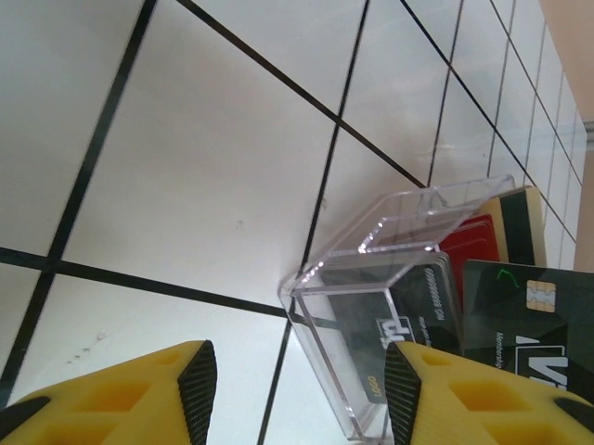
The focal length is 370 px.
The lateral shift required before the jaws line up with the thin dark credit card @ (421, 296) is 5.1 cm right.
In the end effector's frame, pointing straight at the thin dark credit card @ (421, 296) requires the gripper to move down.
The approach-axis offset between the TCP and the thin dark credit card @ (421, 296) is 5.6 cm.
